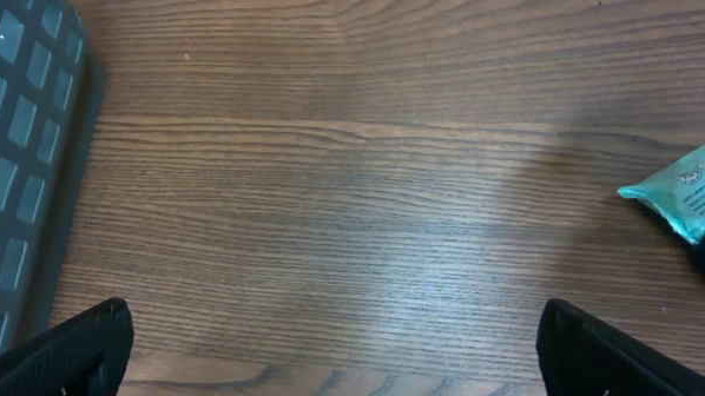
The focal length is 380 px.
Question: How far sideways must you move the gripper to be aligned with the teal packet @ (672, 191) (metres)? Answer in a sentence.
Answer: Measured left/right from the fingertips, the teal packet @ (672, 191) sits 0.193 metres right.

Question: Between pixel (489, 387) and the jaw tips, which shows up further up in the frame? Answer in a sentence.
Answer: In the frame, the jaw tips appear further up.

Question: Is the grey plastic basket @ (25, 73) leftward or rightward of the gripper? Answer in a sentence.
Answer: With the gripper as reference, the grey plastic basket @ (25, 73) sits to the left.

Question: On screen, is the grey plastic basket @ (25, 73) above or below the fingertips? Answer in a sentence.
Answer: The grey plastic basket @ (25, 73) appears above the fingertips in the image.

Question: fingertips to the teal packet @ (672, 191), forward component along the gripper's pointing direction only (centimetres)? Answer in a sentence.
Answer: Looking down the gripper's axis, the fingertips are behind the teal packet @ (672, 191) by 12.0 centimetres.

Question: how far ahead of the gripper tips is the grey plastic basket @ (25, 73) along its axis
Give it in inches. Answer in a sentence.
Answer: Looking down the gripper's axis, the fingertips are behind the grey plastic basket @ (25, 73) by 5.4 inches.

